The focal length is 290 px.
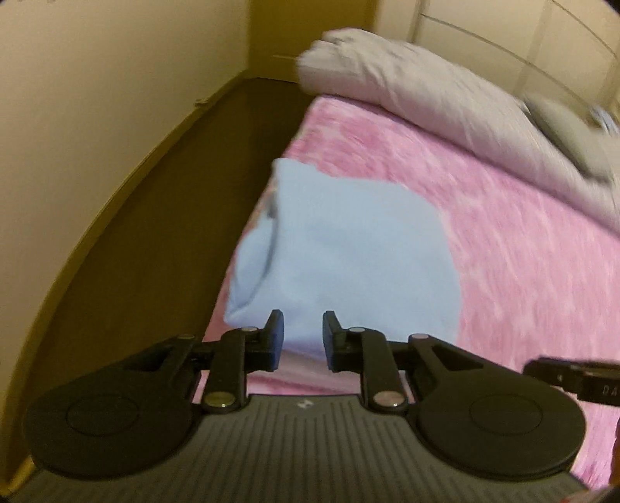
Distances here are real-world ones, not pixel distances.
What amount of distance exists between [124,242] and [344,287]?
1.024m

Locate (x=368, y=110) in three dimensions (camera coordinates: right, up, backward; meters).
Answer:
(0.161, 0.359, -0.672)

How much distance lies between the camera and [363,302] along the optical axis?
0.240 meters

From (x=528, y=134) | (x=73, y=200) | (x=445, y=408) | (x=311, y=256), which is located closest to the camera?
(x=445, y=408)

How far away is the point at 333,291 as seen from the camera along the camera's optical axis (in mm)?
239

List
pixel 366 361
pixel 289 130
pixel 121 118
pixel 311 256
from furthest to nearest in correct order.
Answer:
pixel 289 130
pixel 121 118
pixel 311 256
pixel 366 361

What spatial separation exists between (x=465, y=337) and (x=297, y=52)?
6.627 ft

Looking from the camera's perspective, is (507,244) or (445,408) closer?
(445,408)

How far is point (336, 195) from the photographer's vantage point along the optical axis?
32.5cm

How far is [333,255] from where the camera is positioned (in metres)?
0.263

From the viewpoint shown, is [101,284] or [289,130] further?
[289,130]

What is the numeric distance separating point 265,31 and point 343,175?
1.758 meters

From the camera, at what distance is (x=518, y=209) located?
0.548m

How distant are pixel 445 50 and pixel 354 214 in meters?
1.928

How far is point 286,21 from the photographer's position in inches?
58.14

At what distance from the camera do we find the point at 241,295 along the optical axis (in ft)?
0.733

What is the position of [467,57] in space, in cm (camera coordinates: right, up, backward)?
(109.4, 130.8, -140.3)

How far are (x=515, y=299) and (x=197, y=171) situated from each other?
4.162 feet

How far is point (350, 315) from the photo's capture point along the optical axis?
9.04 inches

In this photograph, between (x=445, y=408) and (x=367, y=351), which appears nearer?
(x=445, y=408)

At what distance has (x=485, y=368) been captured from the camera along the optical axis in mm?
62

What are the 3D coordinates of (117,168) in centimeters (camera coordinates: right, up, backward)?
(-74.7, 31.9, -92.5)

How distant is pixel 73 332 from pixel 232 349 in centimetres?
103.4
